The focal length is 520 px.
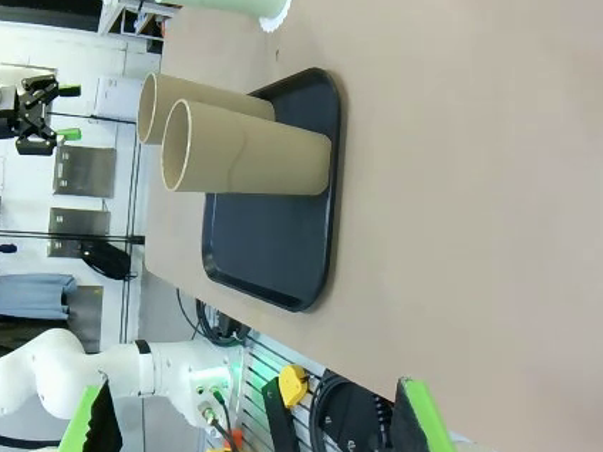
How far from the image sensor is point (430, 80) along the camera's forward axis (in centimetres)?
41.2

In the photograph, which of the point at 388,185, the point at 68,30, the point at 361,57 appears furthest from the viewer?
the point at 68,30

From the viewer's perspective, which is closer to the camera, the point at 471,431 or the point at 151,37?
the point at 471,431

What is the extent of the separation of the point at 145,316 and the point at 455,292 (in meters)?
4.211

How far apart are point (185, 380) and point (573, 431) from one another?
2.667ft

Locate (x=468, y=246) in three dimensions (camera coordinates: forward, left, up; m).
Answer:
(0.370, -0.124, -0.014)

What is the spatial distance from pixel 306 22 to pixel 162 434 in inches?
165.53

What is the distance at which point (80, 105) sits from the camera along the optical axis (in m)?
3.937

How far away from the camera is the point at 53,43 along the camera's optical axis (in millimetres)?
3876

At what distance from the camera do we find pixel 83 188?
405.6 centimetres

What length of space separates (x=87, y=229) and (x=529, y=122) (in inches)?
166.68

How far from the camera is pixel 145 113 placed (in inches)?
24.16

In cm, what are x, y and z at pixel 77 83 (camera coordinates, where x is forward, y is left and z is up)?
(399.0, 188.1, 124.5)

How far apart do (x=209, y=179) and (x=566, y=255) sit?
30.1 centimetres

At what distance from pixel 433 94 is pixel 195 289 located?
0.559m

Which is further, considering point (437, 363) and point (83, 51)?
point (83, 51)

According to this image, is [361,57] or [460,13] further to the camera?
[361,57]

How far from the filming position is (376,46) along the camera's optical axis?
47.4cm

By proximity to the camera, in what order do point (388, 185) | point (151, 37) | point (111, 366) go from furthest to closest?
1. point (151, 37)
2. point (111, 366)
3. point (388, 185)

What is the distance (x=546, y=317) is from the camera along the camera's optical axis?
0.306m

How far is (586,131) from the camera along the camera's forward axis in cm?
28.8

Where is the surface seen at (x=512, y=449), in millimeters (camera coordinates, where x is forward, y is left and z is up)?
(312, -149, -151)

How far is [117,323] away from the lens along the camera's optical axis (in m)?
4.259
